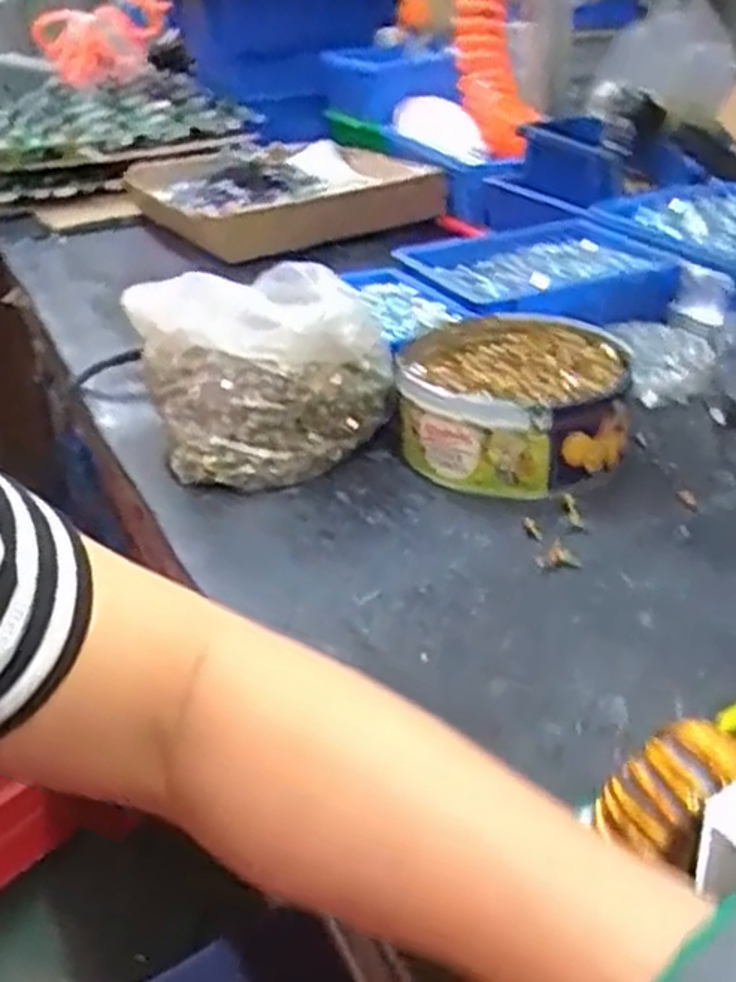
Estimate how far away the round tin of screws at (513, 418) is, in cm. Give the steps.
Edges: (397, 409), (630, 409)
True span ≈ 15.1 cm
Apparent span = 630 - 397 = 233 px
Focal length ≈ 970 px
Depth = focal length × true span / apparent span = 970 × 15.1 / 233 = 62.9 cm
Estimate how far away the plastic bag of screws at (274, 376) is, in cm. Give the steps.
Edges: (143, 376), (393, 376)
True span ≈ 16.2 cm
Apparent span = 393 - 143 = 250 px
Depth = focal length × true span / apparent span = 970 × 16.2 / 250 = 62.9 cm
